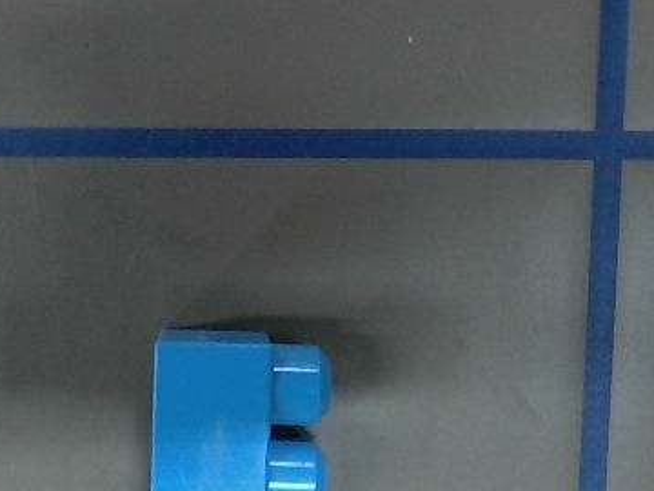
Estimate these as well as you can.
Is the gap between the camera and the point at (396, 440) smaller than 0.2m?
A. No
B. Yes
A
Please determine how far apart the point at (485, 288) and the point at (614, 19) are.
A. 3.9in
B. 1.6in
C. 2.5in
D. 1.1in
A
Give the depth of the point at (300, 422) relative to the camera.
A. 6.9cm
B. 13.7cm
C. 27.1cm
C
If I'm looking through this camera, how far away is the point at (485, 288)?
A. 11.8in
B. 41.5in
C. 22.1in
A
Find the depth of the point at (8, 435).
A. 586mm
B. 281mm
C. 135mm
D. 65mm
B
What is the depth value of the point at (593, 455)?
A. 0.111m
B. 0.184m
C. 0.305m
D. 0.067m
C
